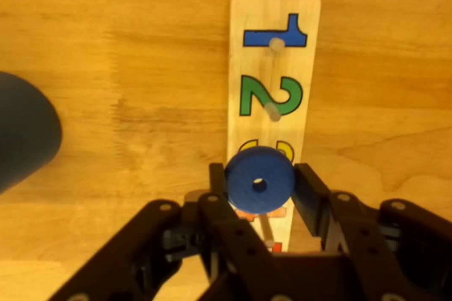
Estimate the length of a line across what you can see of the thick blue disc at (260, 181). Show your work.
Physical size: about 3.6 cm
Edges: (259, 145), (261, 214)
Apparent size = sqrt((261 - 259)^2 + (214 - 145)^2) = 69 px
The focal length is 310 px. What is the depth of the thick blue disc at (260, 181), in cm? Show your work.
Depth = focal length * physical size / apparent size = 310 * 3.6 / 69 = 16.2 cm
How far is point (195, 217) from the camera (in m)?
0.121
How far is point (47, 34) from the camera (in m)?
0.204
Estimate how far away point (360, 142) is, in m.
0.234
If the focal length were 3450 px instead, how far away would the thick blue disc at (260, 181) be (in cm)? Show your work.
Depth = focal length * physical size / apparent size = 3450 * 3.6 / 69 = 180.0 cm
